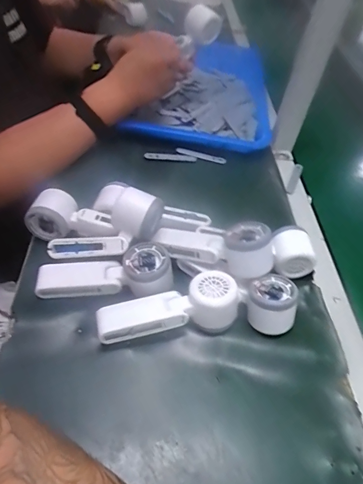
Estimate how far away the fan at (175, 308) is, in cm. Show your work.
Edge pixels: (96, 315), (239, 298)
True size: about 17.0 cm
Apparent size = sqrt((239 - 96)^2 + (315 - 298)^2) = 144 px
Focal length: about 380 px
Distance = focal length * true size / apparent size = 380 * 17.0 / 144 = 44.9 cm
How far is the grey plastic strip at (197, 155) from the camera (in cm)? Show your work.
Edge pixels: (175, 149), (226, 162)
True size: about 9.6 cm
Apparent size = sqrt((226 - 175)^2 + (162 - 149)^2) = 53 px
Distance = focal length * true size / apparent size = 380 * 9.6 / 53 = 68.8 cm
